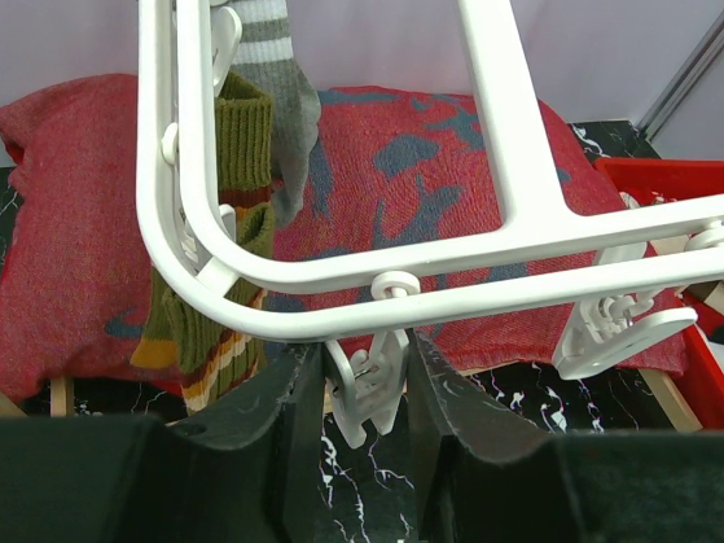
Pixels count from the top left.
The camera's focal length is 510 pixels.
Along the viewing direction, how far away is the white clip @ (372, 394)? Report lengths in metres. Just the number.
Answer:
0.14
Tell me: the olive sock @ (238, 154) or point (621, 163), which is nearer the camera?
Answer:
olive sock @ (238, 154)
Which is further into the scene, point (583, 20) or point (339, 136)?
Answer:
point (583, 20)
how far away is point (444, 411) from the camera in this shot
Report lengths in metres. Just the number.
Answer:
0.08
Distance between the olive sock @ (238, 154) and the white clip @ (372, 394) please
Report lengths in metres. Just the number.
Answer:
0.13
